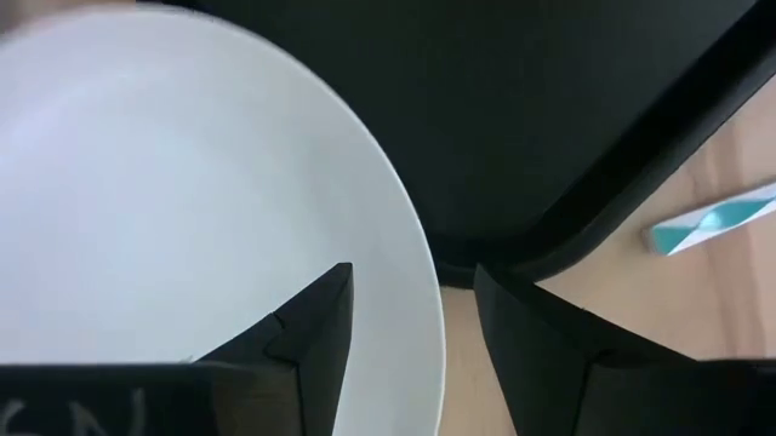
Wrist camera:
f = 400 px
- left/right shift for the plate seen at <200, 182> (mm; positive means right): -104
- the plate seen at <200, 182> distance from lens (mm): 199
